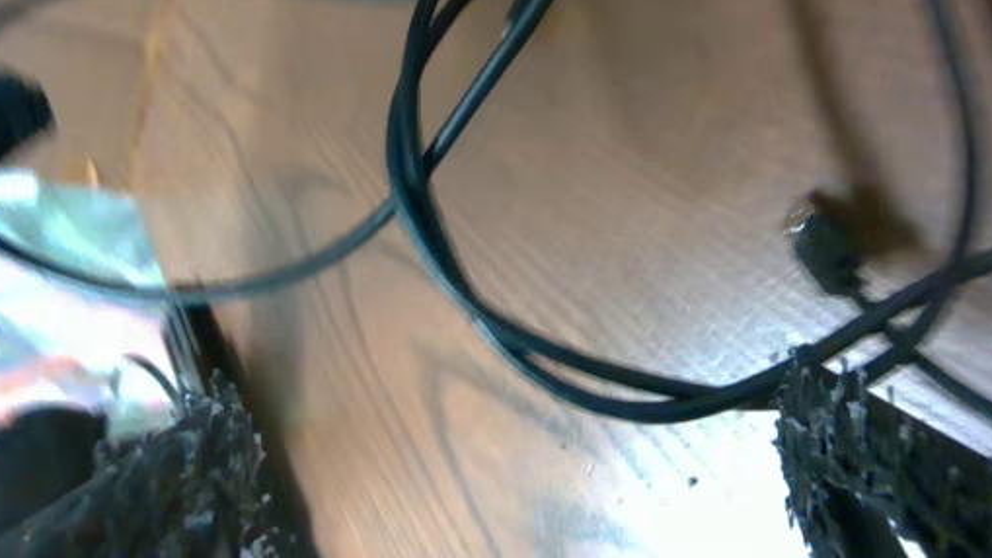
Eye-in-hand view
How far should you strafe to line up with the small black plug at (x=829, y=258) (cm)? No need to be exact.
9 centimetres to the right
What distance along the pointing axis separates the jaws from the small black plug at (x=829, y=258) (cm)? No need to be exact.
8 centimetres
